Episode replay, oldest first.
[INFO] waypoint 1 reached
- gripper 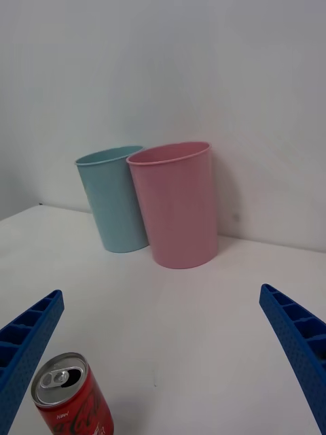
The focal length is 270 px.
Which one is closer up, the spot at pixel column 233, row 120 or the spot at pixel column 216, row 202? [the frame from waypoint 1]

spot at pixel column 233, row 120

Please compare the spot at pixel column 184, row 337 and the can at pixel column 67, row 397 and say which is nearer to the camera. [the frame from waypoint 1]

can at pixel column 67, row 397

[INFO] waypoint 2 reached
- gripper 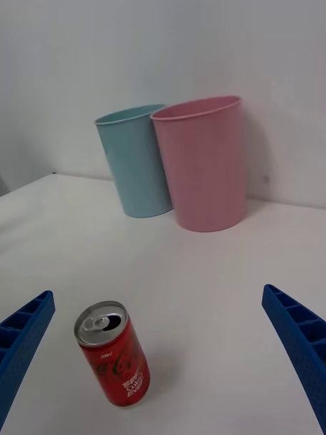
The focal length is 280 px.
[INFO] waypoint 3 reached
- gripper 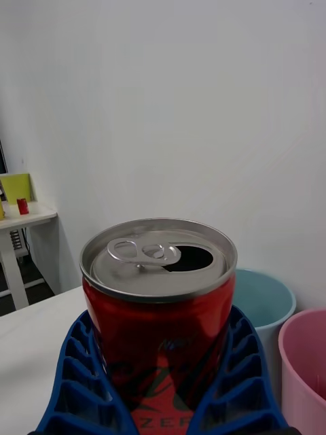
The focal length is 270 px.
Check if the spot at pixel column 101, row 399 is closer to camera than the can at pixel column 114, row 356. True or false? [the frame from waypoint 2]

false

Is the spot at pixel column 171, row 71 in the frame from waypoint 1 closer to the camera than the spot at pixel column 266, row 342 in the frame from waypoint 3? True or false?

false

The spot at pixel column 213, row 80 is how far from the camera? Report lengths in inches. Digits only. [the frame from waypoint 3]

17.4

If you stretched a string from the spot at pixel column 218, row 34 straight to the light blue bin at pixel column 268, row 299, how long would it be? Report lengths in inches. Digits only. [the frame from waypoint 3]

16.9

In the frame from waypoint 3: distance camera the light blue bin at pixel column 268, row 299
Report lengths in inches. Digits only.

16.8

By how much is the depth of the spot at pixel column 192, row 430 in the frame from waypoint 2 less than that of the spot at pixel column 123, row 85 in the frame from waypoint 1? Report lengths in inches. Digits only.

14.1

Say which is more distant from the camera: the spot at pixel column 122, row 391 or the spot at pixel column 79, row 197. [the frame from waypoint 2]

spot at pixel column 79, row 197

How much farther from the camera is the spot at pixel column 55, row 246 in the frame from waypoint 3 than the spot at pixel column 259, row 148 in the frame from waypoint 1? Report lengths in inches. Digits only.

50.7

